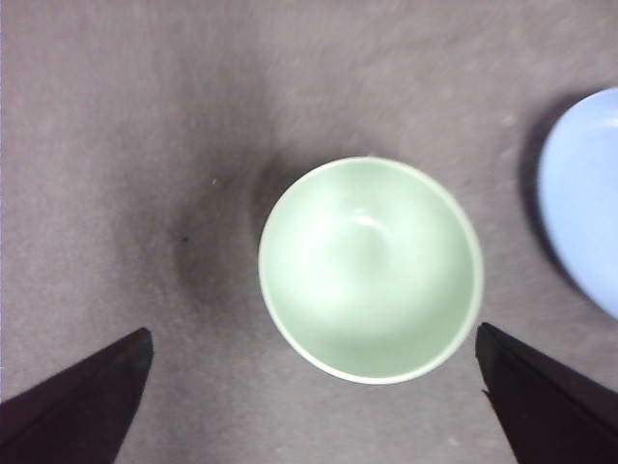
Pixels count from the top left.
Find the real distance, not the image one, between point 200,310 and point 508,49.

33.6 cm

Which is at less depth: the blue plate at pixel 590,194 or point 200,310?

point 200,310

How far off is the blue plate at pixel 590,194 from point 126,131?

36.0 cm

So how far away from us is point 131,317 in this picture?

29.5 cm

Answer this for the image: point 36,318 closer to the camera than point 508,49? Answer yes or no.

yes

